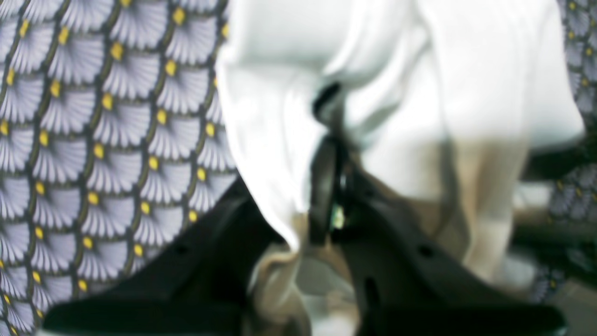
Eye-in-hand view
Does the spot at (52,143) sit beyond the 60 mm mark from the camera? yep
Q: distance between the spot at (116,83) and the spot at (52,143)? A rough figure will do. Tell me briefly. The Euclidean distance from the spot at (116,83) to the spot at (52,143) measures 48 mm.
Need depth of the spot at (156,202) from the camera. A rough figure will do. Tell me briefly. In camera coordinates, the spot at (156,202) has a depth of 150 mm.
Depth to the spot at (142,32), please. A rough figure will do. Tell me briefly. In camera coordinates, the spot at (142,32) has a depth of 135 mm.
